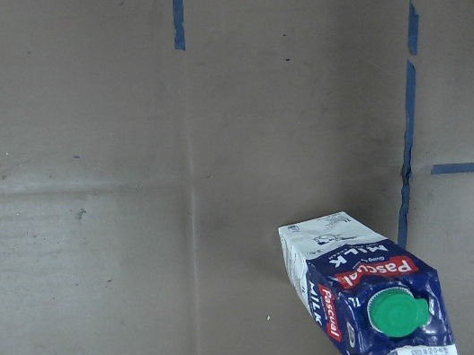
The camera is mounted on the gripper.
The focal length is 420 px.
* **the green cap width:** 4 cm
* **lens-to-green cap distance:** 28 cm
